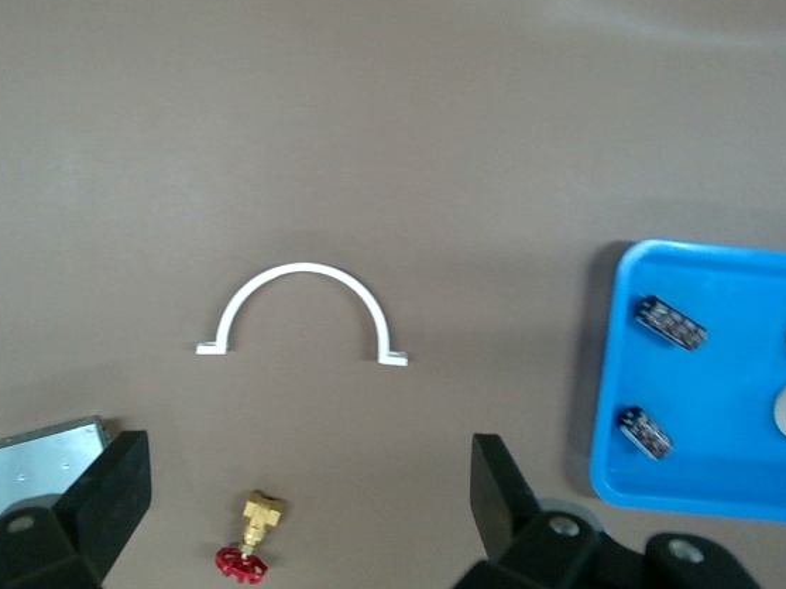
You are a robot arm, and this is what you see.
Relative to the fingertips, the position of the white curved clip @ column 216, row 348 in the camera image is higher.
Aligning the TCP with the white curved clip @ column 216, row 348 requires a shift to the left.
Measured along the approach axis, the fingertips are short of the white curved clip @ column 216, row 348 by 34.5 cm.
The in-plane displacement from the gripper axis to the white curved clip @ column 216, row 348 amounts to 11.0 cm to the left and 5.4 cm down.
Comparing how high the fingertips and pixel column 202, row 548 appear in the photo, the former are higher.
